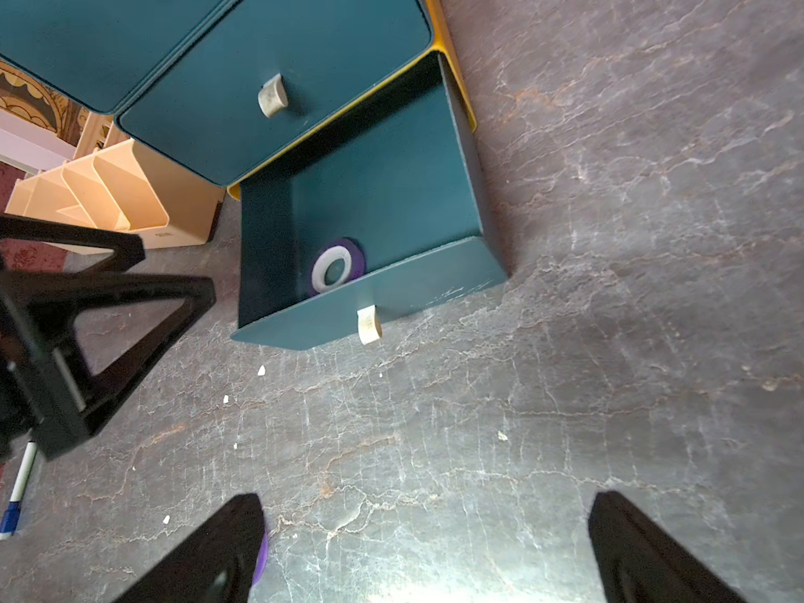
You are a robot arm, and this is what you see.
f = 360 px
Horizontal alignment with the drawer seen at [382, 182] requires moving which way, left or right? left
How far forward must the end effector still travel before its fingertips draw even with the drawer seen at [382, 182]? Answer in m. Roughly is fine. 0.25 m in the pointing direction.
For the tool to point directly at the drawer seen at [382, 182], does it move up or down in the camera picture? That's a move up.
